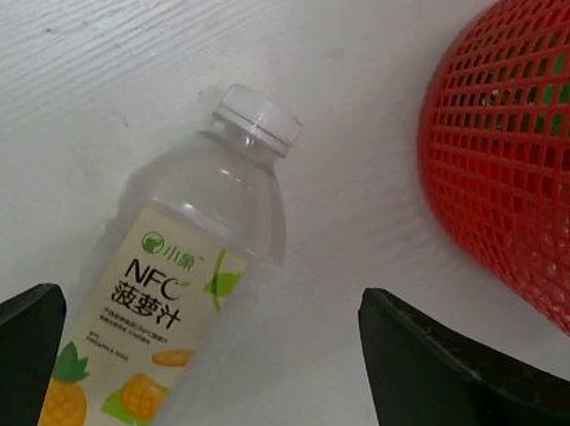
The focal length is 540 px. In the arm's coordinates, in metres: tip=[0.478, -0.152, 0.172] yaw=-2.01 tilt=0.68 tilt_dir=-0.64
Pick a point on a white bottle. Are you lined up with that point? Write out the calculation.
White bottle: at (191, 240)
Where the gripper would land if lowered vertically: (192, 239)
Error right in the picture ~ -0.001 m
Error up in the picture ~ 0.000 m
Picture right, in the arm's axes = (cos(yaw), sin(yaw)) = (cos(-2.01), sin(-2.01)) = (-0.425, -0.905)
Picture up, in the arm's axes = (-sin(yaw), cos(yaw)) = (0.905, -0.425)
Move = error right * picture right + error up * picture up = -0.001 * (-0.425, -0.905) + 0.000 * (0.905, -0.425) = (0.000, 0.001) m
New position = tip + move = (0.478, -0.152) + (0.000, 0.001) = (0.478, -0.151) m
Distance to move = sqrt(0.000**2 + 0.001**2) = 0.001 m
Lined up (within 0.02 m)? 0.001 < 0.02, so yes
